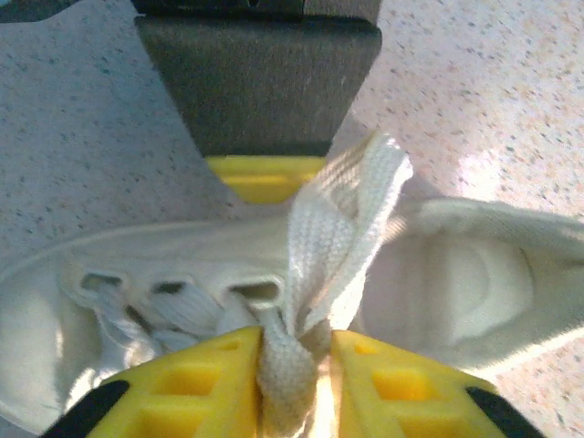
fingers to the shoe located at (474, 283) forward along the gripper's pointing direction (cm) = 7.4
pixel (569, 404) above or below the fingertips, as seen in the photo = below
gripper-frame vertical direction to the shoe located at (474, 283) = down
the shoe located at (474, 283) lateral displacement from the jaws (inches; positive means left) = -3.4
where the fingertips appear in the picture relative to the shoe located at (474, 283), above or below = below
